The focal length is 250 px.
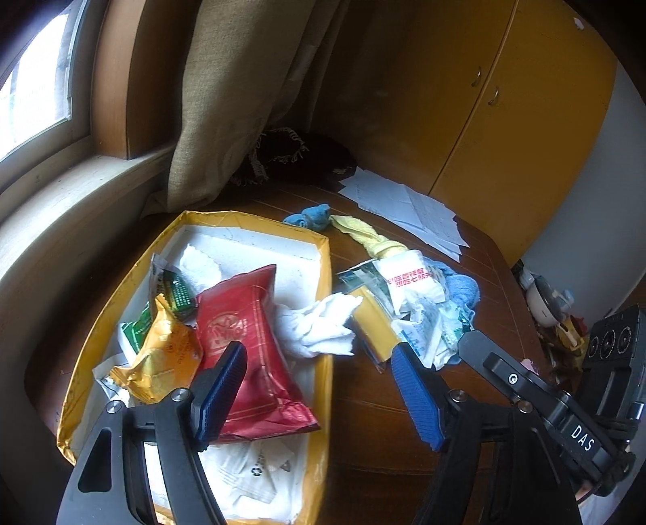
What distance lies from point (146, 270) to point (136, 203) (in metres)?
0.134

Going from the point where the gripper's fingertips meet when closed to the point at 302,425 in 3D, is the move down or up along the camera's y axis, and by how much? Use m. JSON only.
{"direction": "down", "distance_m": 0.038}

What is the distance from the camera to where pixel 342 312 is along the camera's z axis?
19.6cm

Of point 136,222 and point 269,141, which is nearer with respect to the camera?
point 136,222

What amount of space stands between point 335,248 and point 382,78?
0.499 meters

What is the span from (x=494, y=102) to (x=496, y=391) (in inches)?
26.59

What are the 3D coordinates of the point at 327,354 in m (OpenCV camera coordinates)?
(0.007, 0.057, 0.183)

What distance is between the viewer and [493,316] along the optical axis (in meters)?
0.376

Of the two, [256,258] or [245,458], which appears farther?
[256,258]

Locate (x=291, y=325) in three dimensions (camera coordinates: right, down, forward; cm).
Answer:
(-2.1, 3.7, 19.5)

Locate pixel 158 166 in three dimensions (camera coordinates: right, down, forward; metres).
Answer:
(-0.211, -0.148, 0.253)

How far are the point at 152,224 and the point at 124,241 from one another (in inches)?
1.88

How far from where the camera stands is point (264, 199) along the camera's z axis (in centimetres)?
39.3

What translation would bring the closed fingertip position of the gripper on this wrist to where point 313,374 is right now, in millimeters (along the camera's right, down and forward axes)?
(-4, 44, 63)

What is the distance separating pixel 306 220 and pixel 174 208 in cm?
18.5

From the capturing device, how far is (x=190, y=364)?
0.162 metres

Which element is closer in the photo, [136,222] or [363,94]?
[136,222]

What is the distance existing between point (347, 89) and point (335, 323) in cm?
62.1

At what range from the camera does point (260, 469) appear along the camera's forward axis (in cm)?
13.9

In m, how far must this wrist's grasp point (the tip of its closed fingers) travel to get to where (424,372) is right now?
0.060

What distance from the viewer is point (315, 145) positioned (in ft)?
1.845

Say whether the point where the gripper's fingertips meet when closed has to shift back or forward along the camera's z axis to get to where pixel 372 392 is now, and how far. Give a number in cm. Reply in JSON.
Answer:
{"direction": "forward", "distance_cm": 9.0}

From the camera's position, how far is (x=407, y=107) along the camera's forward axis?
0.502 meters

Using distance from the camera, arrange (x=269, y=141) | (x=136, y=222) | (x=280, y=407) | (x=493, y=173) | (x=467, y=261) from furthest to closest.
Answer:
(x=493, y=173) > (x=467, y=261) > (x=269, y=141) > (x=136, y=222) > (x=280, y=407)

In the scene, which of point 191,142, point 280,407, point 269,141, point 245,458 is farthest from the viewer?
point 269,141

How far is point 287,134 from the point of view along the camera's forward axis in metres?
0.455

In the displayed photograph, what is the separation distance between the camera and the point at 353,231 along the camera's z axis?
373mm
